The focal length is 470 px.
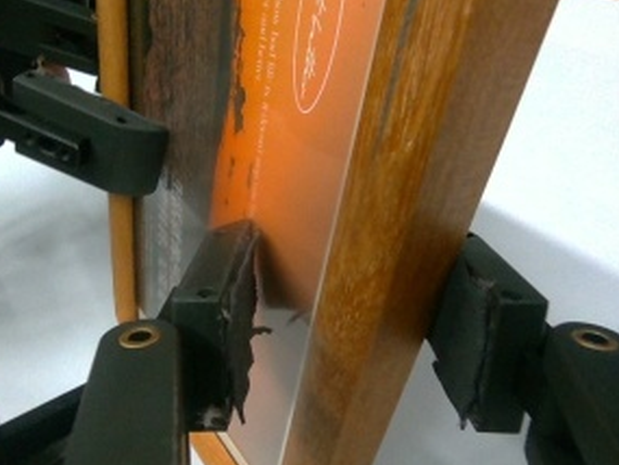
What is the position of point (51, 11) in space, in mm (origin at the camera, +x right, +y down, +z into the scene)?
(-87, -74, 155)

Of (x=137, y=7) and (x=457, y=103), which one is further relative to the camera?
(x=137, y=7)

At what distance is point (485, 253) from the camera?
0.085m

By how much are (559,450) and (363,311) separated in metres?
0.033

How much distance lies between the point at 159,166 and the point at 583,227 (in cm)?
17.0

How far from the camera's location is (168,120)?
0.417 feet

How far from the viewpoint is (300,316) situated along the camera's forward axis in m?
0.087

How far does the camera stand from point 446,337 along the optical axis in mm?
84

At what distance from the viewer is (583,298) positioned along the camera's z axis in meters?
0.178

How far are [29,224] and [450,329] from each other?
0.896 feet

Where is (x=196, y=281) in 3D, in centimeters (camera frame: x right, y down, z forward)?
(-1.9, 0.8, 7.7)

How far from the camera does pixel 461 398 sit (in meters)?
0.078

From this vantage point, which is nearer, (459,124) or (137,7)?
(459,124)

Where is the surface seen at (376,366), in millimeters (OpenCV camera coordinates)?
(11, 23, 81)

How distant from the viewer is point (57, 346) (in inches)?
8.27

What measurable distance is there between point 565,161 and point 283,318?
0.189 metres

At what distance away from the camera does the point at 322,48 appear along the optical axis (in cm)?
7.3

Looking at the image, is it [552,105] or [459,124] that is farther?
[552,105]

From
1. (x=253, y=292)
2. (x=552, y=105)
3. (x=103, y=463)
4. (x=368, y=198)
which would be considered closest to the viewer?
(x=103, y=463)

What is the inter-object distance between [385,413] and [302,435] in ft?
0.055

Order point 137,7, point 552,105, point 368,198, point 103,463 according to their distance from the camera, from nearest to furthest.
point 103,463, point 368,198, point 137,7, point 552,105

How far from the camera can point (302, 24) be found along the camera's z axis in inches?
2.97

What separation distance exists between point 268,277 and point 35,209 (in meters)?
0.249
